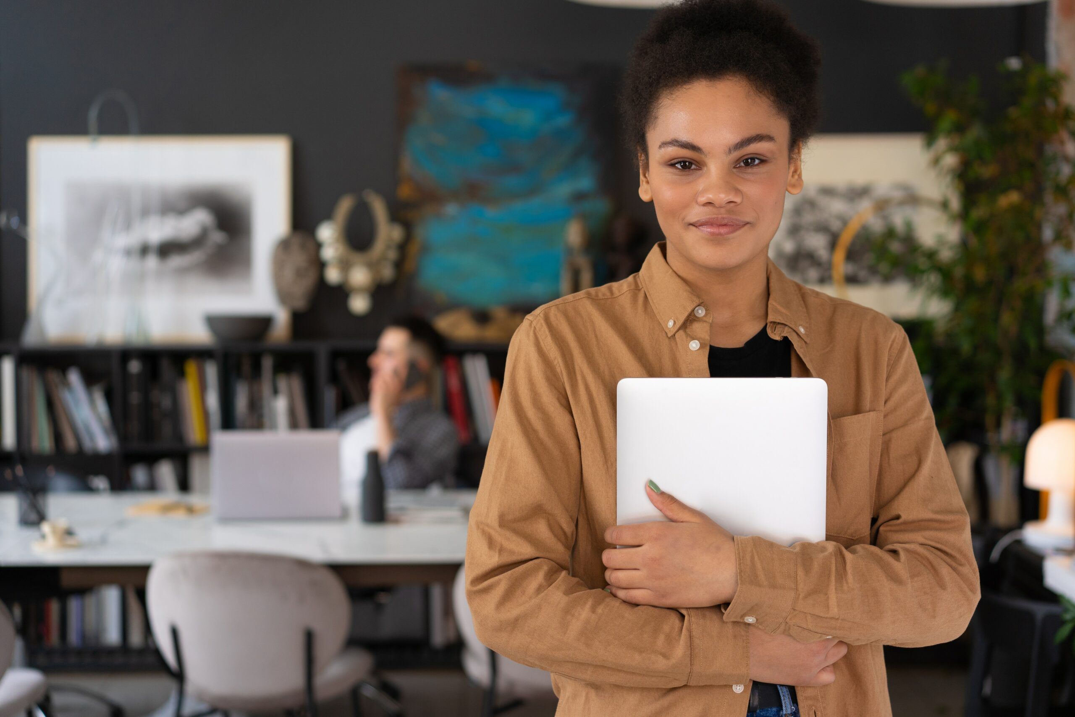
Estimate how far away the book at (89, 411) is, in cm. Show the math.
Edge pixels: (68, 368), (106, 452)
True span ≈ 41.8 cm
Span in the image = √((106 − 68)² + (452 − 368)²) = 92 px
Focal length ≈ 930 px
Distance = focal length × true span / span in the image = 930 × 41.8 / 92 = 422.5 cm
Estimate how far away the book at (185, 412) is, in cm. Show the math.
Edge pixels: (180, 378), (190, 446)
True span ≈ 31.2 cm
Span in the image = √((190 − 180)² + (446 − 378)²) = 69 px
Distance = focal length × true span / span in the image = 930 × 31.2 / 69 = 420.5 cm
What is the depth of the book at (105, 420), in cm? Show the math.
Edge pixels: (94, 384), (113, 449)
True span ≈ 30.6 cm
Span in the image = √((113 − 94)² + (449 − 384)²) = 68 px
Distance = focal length × true span / span in the image = 930 × 30.6 / 68 = 418.5 cm
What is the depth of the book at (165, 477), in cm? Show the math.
Edge pixels: (165, 458), (166, 492)
True span ≈ 15.2 cm
Span in the image = √((166 − 165)² + (492 − 458)²) = 34 px
Distance = focal length × true span / span in the image = 930 × 15.2 / 34 = 415.8 cm
